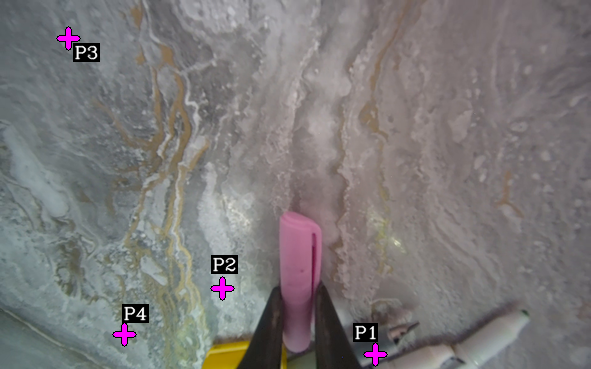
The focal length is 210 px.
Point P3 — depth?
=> 7.6 cm.
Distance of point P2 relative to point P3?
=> 11.1 cm.
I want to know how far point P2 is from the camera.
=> 9.9 cm.
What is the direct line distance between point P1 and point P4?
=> 12.7 cm.
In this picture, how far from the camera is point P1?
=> 9.4 cm.
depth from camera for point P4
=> 10.9 cm.
